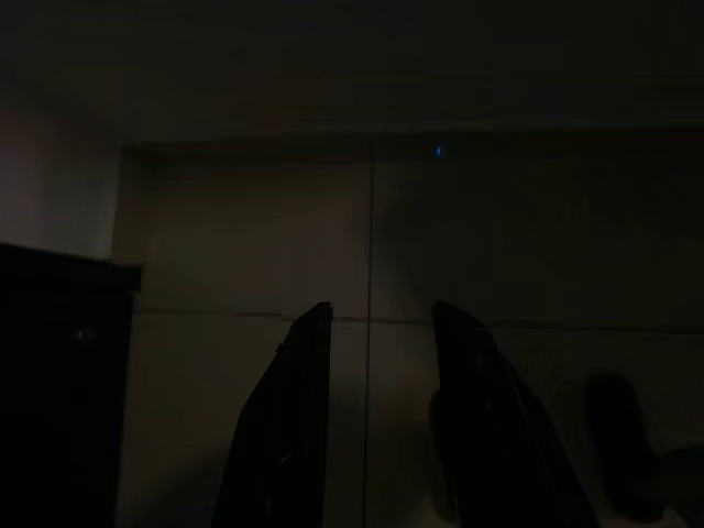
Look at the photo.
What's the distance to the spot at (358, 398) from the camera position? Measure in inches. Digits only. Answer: 25.3
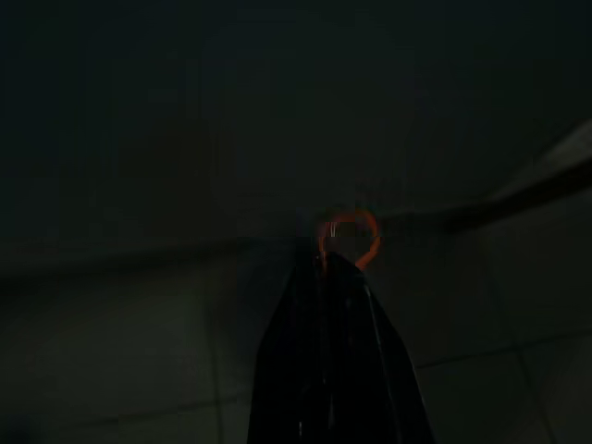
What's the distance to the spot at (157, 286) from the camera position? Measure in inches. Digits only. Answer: 33.5
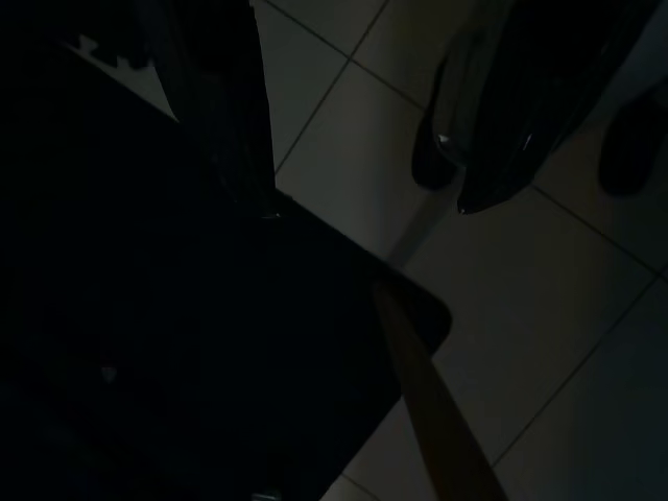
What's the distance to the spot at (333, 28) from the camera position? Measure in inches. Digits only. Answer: 24.8
